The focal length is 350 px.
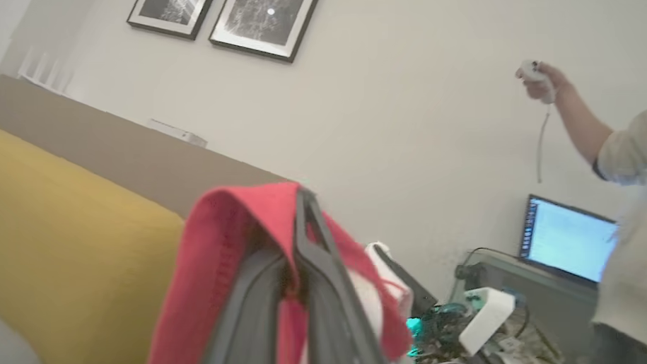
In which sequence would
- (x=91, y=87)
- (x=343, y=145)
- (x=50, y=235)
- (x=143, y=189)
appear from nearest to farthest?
(x=50, y=235)
(x=143, y=189)
(x=343, y=145)
(x=91, y=87)

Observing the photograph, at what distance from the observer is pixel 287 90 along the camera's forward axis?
132.6 centimetres

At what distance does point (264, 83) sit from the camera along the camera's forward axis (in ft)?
4.41

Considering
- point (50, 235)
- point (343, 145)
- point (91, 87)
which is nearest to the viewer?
point (50, 235)

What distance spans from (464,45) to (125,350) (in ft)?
4.58

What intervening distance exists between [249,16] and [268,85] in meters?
0.33

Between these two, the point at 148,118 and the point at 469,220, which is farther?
the point at 148,118

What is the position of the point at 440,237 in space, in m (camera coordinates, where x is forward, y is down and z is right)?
(1.146, 0.175, 0.371)

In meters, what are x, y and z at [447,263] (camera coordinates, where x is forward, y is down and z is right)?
(1.130, 0.254, 0.387)

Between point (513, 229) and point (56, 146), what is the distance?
158.0 cm

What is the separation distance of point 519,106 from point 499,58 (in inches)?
7.20

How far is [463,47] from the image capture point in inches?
49.03

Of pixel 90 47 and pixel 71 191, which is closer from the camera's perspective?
pixel 71 191

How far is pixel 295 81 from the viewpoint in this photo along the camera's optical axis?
132.6 centimetres

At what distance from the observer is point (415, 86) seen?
1.25 meters

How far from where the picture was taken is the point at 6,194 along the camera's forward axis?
31.97 inches

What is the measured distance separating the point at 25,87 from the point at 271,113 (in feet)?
3.35

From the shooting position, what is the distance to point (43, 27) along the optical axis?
1.51 meters

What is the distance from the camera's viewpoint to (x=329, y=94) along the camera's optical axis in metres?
1.29

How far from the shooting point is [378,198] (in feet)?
3.92

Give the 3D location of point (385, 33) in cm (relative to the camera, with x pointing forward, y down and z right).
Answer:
(130.3, -55.7, 22.9)

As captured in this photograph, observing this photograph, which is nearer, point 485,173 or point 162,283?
point 162,283

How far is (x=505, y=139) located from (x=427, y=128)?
0.797ft
